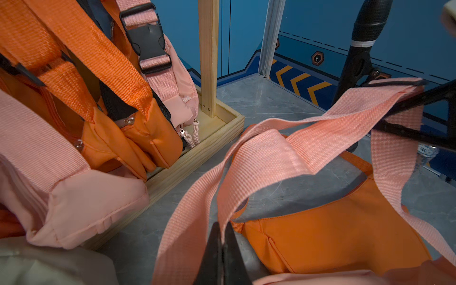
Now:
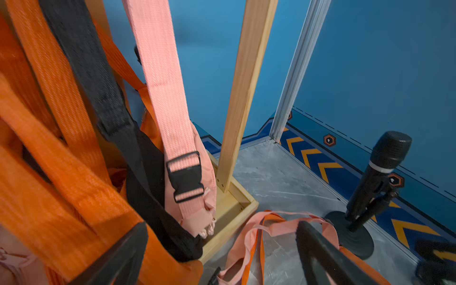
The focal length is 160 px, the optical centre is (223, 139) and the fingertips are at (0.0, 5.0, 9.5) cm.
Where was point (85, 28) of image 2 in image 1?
out of view
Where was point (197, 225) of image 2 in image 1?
[175, 114]
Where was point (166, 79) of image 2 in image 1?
out of view
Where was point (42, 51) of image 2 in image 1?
out of view
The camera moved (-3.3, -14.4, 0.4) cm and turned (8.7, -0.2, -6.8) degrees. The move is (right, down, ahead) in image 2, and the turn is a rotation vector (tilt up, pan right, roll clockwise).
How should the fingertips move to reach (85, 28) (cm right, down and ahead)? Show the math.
Same point in image 1: out of view, so can't triangulate
Depth ≈ 11.8 cm
Right of the camera ≈ -10.2 cm
Down from the camera ≈ -7.8 cm
From the fingertips = (right, down, depth) − fingertips = (-10.2, -7.8, 11.8) − (0.0, 5.0, 9.5) = (-10.2, -12.8, 2.3) cm
Between the fingers? no
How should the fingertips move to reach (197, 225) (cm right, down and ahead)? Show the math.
Same point in image 1: (175, 114)
Lens distortion: small, but non-square pixels can throw off triangulation
Depth ≈ 27.2 cm
Right of the camera ≈ -4.4 cm
Down from the camera ≈ 13.6 cm
From the fingertips = (right, down, depth) − fingertips = (-4.4, 13.6, 27.2) − (0.0, 5.0, 9.5) = (-4.4, 8.6, 17.7) cm
Between the fingers? no
